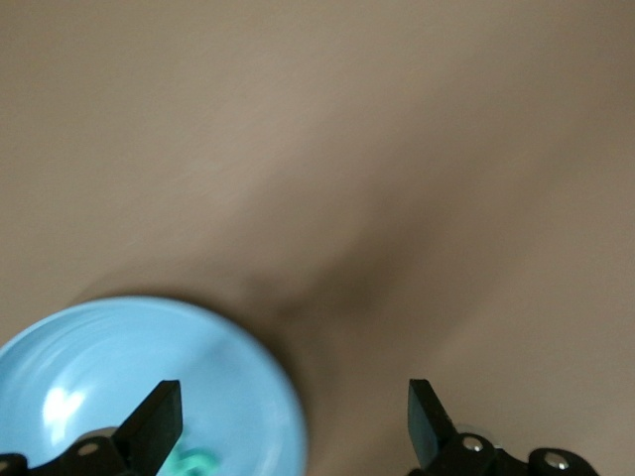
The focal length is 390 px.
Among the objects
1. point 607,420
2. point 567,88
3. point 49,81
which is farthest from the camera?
point 607,420

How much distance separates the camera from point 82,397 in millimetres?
240

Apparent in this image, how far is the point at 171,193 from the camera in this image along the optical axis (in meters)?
0.235

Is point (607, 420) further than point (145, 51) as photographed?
Yes

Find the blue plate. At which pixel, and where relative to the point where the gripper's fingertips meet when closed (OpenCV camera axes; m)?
(118, 357), offset (-0.116, 0.010, 0.074)

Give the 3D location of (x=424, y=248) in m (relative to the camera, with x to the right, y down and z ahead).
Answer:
(0.068, 0.004, 0.253)

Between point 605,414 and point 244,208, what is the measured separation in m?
0.299

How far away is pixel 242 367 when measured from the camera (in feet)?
0.791

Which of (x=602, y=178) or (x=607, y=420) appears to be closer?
(x=602, y=178)

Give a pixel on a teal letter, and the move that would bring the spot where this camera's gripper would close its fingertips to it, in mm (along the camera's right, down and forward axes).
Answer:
(190, 462), offset (-74, 82, 85)

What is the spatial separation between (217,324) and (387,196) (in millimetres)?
131

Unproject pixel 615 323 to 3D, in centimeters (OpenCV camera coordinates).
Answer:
(21.1, 5.8, 27.2)

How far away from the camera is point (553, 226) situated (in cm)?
25.9

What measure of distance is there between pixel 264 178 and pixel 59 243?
132 millimetres

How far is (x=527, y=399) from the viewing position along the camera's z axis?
0.273 meters

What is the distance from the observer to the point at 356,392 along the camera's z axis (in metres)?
0.262

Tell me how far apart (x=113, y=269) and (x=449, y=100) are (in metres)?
0.236

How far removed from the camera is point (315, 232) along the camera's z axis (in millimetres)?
246

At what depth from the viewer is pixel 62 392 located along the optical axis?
0.238 meters
